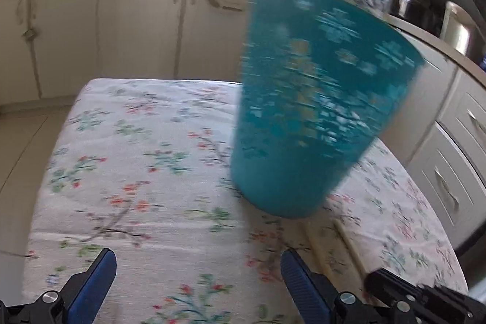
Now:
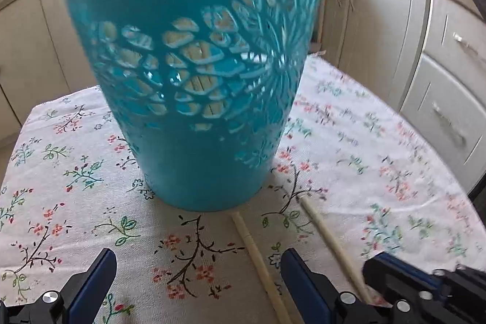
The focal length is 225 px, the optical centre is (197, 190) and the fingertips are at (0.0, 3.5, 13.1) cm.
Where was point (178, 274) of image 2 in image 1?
[266, 262]
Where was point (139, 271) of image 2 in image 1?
[235, 256]
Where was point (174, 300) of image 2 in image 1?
[265, 283]
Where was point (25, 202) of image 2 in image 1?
[95, 170]
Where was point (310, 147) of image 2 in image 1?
[349, 185]
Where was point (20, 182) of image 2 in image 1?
[87, 148]
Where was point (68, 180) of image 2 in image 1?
[150, 161]
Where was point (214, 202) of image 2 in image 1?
[293, 211]
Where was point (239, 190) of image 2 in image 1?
[310, 206]
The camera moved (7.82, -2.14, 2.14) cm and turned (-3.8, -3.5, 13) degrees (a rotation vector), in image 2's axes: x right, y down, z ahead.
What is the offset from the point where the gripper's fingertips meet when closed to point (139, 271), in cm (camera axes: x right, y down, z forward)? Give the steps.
Match in image 1: (235, 256)
Lens distortion: small
Corrected for the turn = (235, 256) rotated by (3.8, 3.5, -13) degrees = (261, 229)
Shift in x = 261 − 139 = 122 px
Pixels from centre = 261 − 197 = 64 px
Depth = (focal length × move right − pixels from centre × move ahead) / shift = (225 × 7.82 − 64 × 2.14) / 122 = (1759.5 − 136.96) / 122 = 1622.54 / 122 = 13.3 cm
Right of the camera ≈ -3.7 cm
Down from the camera ≈ 5.2 cm
From the fingertips = (right, down, depth) − fingertips = (-3.7, 5.2, 13.3) − (0.0, 3.5, 13.1) = (-3.7, 1.7, 0.2) cm
If I closed now, would that point be between the fingertips? maybe
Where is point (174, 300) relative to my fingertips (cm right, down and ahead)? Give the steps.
Match in image 1: (265, 283)
Lens distortion: too large to triangulate
Estimated depth ≈ 11.4 cm
Right of the camera ≈ -1.2 cm
Down from the camera ≈ 6.1 cm
From the fingertips = (right, down, depth) − fingertips = (-1.2, 6.1, 11.4) − (0.0, 3.5, 13.1) = (-1.2, 2.6, -1.7) cm
If I closed now, would that point be between the fingertips? no
